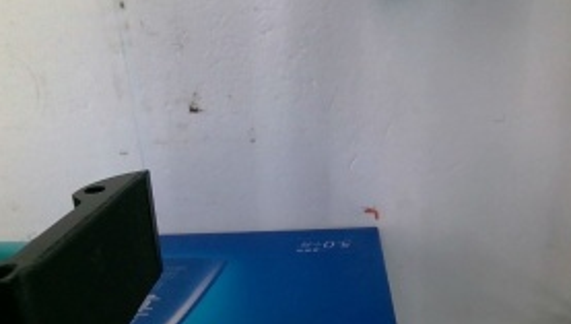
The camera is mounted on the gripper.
| pixel [273, 281] depth from viewpoint (mm) | 236 |
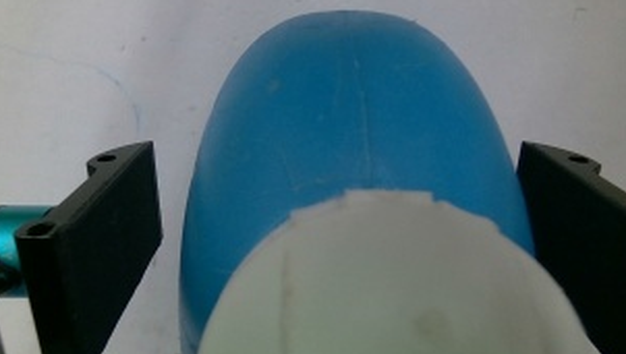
| pixel [268, 127] depth from viewpoint (mm) | 78 |
